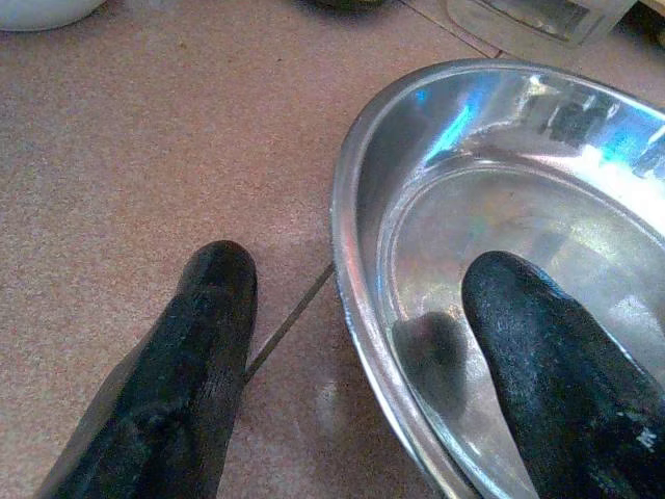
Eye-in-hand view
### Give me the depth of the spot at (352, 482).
Roughly 3.6 in

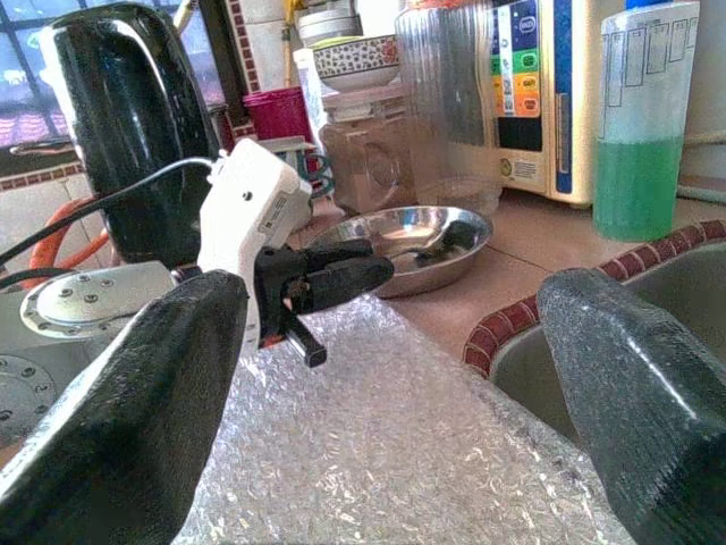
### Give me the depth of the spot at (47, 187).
Roughly 33.9 in

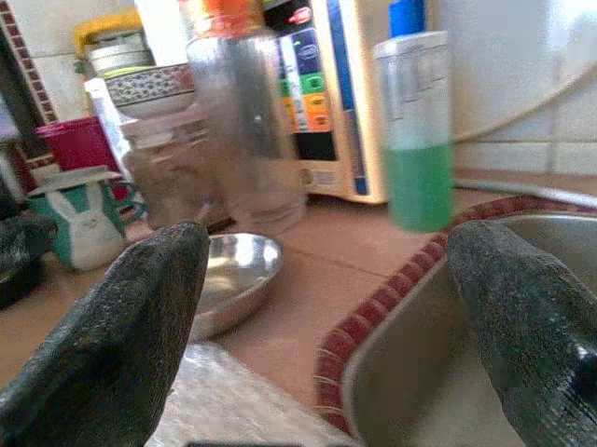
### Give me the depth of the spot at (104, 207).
Roughly 16.1 in

